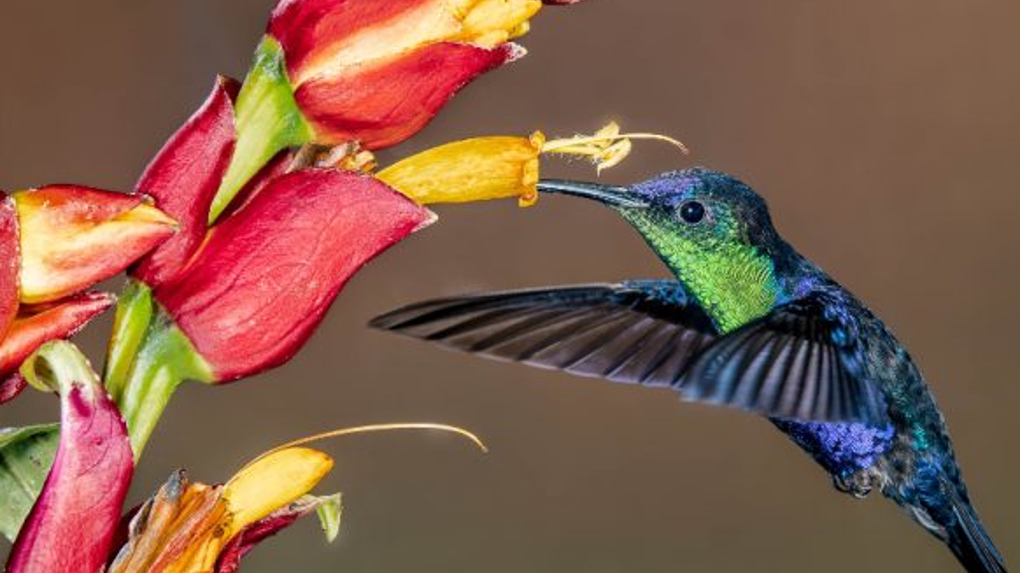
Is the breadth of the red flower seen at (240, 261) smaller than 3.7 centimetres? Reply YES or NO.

YES

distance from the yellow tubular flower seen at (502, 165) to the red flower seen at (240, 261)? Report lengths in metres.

Best guess: 0.042 metres.

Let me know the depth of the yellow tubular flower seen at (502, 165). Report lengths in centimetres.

It's about 28.9 centimetres away.

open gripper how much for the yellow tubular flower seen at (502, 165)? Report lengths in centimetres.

I'd put it at 0.8 centimetres.

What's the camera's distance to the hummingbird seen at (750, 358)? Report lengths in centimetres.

32.8 centimetres.

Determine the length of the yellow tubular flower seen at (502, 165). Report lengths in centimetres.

3.9 centimetres end to end.

